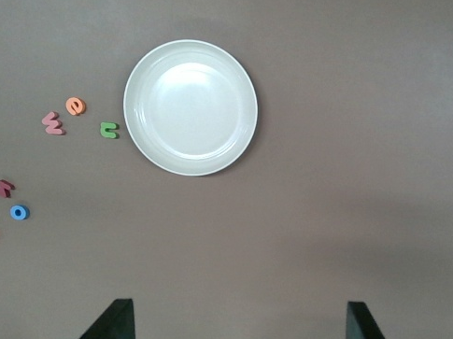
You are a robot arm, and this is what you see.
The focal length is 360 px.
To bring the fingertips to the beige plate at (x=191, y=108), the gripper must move 10.3 cm to the left, 12.0 cm up and 40.7 cm forward.
